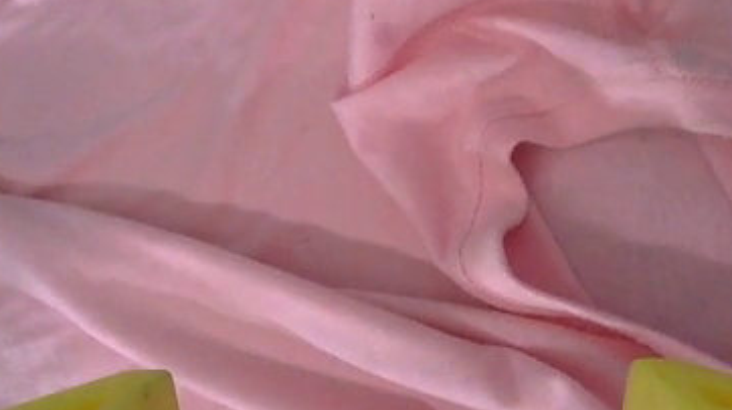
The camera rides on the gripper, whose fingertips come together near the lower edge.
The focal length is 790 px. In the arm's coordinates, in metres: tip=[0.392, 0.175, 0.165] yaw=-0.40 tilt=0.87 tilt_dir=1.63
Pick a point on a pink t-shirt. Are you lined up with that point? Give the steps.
Pink t-shirt: pixel (251, 126)
Going straight down, the gripper lands at: (647, 375)
Error right in the picture ≈ -0.136 m
Error up in the picture ≈ 0.091 m
Picture right, in the arm's axes = (cos(yaw), sin(yaw)) = (cos(-0.40), sin(-0.40)) = (0.921, -0.389)
Picture up, in the arm's axes = (-sin(yaw), cos(yaw)) = (0.389, 0.921)
Move = error right × picture right + error up × picture up = -0.136 × (0.921, -0.389) + 0.091 × (0.389, 0.921) = (-0.090, 0.137) m
Target = tip + move = (0.392, 0.175) + (-0.090, 0.137) = (0.302, 0.312) m
Length of the move = √((-0.090)² + 0.137²) = 0.164 m
Lined up (within 0.02 m)? 0.164 ≥ 0.02, so no
